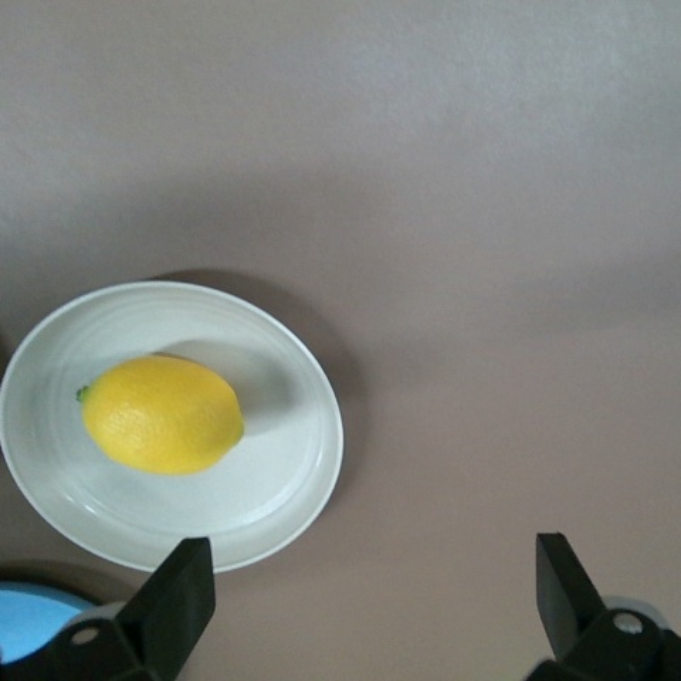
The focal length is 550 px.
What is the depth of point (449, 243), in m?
0.323
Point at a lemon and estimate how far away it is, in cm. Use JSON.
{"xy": [165, 413], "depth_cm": 27.4}
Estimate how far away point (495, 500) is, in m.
0.387
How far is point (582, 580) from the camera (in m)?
0.122
